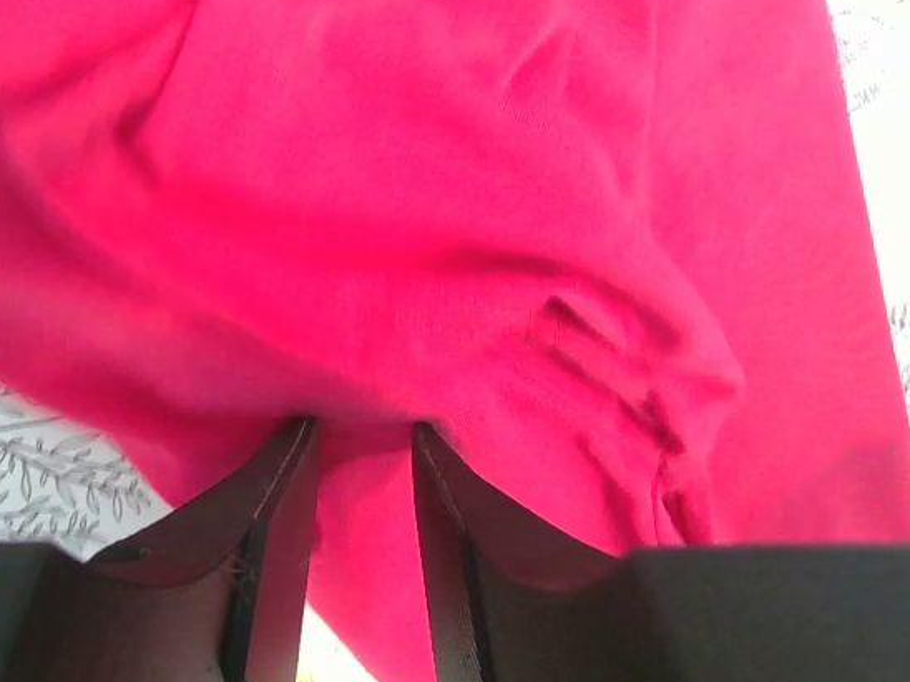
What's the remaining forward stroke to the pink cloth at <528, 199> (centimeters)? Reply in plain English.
Measured along the approach axis, the fingertips are short of the pink cloth at <528, 199> by 3.4 cm.
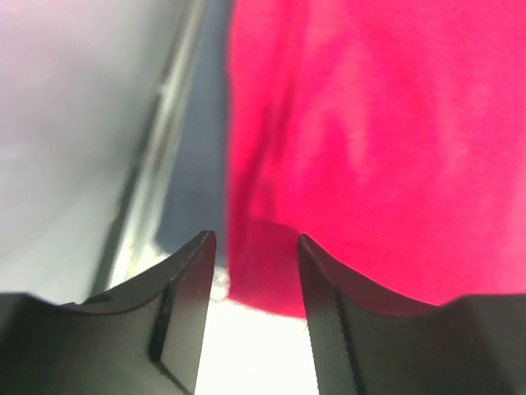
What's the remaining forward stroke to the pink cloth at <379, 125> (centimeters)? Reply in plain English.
Measured along the approach axis, the fingertips are short of the pink cloth at <379, 125> by 5.2 cm.
